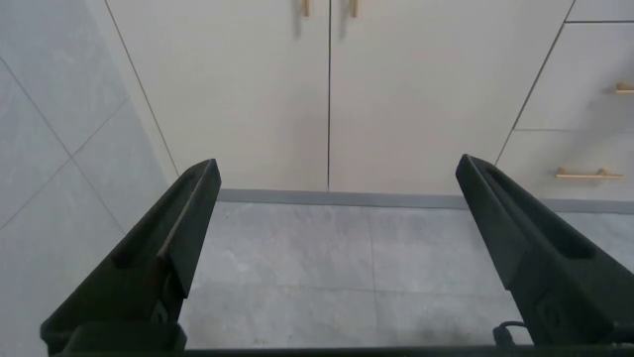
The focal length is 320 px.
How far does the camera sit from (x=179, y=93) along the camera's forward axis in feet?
2.100

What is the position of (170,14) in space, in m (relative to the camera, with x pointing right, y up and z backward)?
(-0.246, 0.285, -0.535)

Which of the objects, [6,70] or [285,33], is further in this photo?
[285,33]

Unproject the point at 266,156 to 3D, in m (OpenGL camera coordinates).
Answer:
(-0.116, 0.062, -0.754)

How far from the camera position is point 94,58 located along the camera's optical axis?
1.795 ft

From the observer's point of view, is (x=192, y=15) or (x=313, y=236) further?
(x=313, y=236)

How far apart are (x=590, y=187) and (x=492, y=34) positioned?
54.9 centimetres

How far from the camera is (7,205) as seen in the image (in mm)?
405

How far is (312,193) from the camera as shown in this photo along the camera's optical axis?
903 millimetres

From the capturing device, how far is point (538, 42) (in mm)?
547

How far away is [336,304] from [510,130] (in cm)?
54.2

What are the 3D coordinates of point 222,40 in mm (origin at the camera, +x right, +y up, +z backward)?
(-167, 253, -564)

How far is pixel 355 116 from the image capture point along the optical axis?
2.195 ft

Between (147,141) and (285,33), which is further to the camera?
(147,141)

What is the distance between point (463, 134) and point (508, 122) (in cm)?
9.2

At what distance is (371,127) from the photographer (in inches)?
27.08

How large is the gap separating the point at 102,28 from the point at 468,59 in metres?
0.652

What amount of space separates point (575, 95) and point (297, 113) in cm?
55.1

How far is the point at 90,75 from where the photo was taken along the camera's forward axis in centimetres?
54.2

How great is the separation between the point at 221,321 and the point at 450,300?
52.3 cm

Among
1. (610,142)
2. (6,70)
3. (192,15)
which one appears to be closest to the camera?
(6,70)

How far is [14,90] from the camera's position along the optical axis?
41.2 cm

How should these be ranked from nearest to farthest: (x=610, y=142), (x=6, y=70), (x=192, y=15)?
1. (x=6, y=70)
2. (x=192, y=15)
3. (x=610, y=142)
